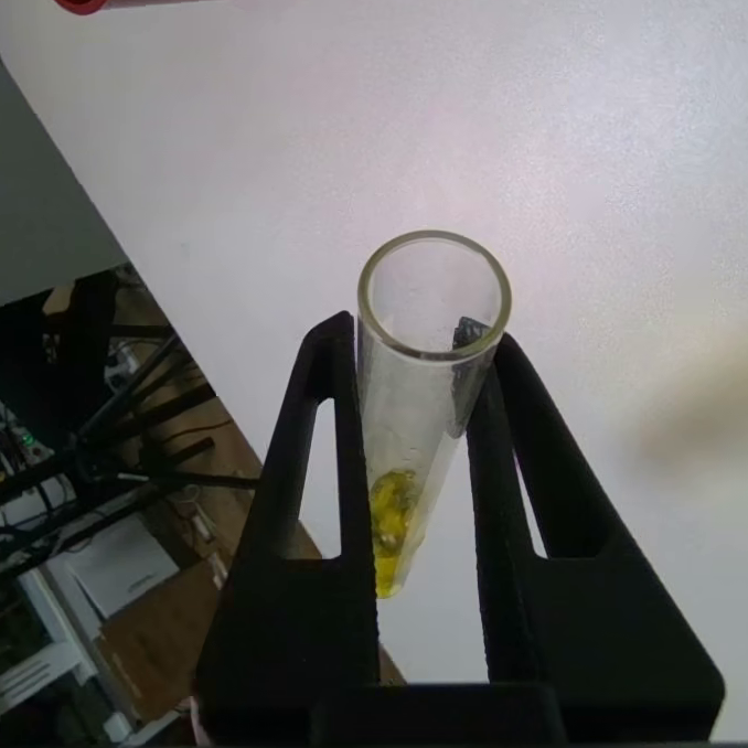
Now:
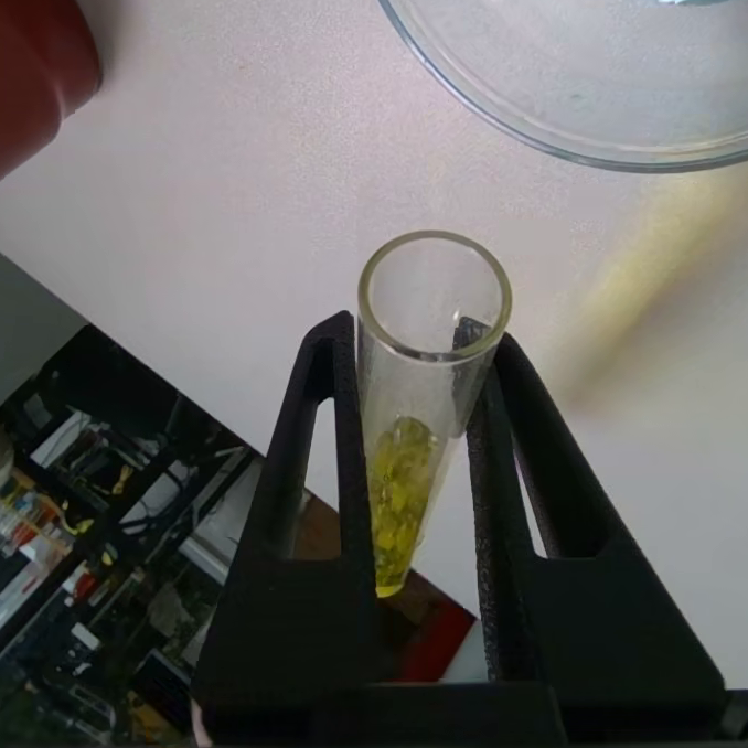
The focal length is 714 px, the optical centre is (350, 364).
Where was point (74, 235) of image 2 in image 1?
[162, 132]
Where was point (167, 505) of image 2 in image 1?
[29, 523]
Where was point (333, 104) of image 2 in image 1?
[538, 23]
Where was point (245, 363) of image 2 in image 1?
[281, 302]
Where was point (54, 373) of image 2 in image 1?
out of view
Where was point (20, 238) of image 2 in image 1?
[92, 130]
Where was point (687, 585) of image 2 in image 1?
hidden
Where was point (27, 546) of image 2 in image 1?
out of view
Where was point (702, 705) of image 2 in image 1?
on the gripper
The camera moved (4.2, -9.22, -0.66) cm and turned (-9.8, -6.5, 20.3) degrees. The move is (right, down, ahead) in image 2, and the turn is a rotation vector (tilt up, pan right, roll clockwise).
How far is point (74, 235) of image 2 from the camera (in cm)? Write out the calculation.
Same point in image 1: (162, 132)
Lens distortion: small
Without the rotation = (162, 132) rotated by (9.8, 6.5, -20.3) degrees = (144, 71)
Parallax in y = 71 - 235 = -164 px
Pixels from centre = 71 - 364 = -293 px
Depth = (focal length * move down - pixels from centre * move ahead) / parallax = (714 * (-9.22) - (-293) * (-0.66)) / (-164) = (-6583.08 - 193.38) / (-164) = -6776.46 / (-164) = 41.3 cm
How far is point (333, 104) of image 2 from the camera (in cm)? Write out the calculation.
Same point in image 1: (538, 23)
Lens distortion: small
Without the rotation = (538, 23) rotated by (9.8, 6.5, -20.3) degrees = (478, -222)
Parallax in y = -222 - 104 = -326 px
Pixels from centre = -222 - 364 = -586 px
Depth = (focal length * move down - pixels from centre * move ahead) / parallax = (714 * (-9.22) - (-586) * (-0.66)) / (-326) = (-6583.08 - 386.76) / (-326) = -6969.84 / (-326) = 21.4 cm
